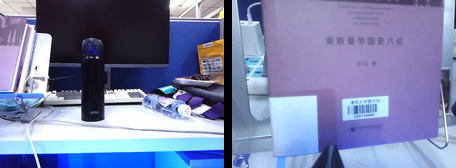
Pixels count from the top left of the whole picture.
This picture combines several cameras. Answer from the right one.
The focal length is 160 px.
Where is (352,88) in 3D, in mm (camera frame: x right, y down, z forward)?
(5, 3, 130)

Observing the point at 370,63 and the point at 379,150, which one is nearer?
the point at 370,63

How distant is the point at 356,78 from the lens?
0.425 ft

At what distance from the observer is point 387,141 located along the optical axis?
14.5cm

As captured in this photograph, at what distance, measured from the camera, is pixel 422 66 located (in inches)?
5.58

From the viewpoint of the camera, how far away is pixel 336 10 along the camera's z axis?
11.7 centimetres

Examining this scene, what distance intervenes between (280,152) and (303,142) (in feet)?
0.064

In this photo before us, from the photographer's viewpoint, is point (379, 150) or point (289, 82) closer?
point (289, 82)

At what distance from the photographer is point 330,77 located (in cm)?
12.5

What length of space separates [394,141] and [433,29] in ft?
0.345

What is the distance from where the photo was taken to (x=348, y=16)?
120 mm

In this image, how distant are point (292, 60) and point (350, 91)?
0.051 meters

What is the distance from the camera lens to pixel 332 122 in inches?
5.18

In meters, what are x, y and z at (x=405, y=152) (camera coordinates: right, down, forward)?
(0.084, 0.098, 0.231)

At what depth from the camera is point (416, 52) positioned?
0.137 meters

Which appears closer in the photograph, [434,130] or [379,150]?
[434,130]

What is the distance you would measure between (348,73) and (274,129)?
7.2cm
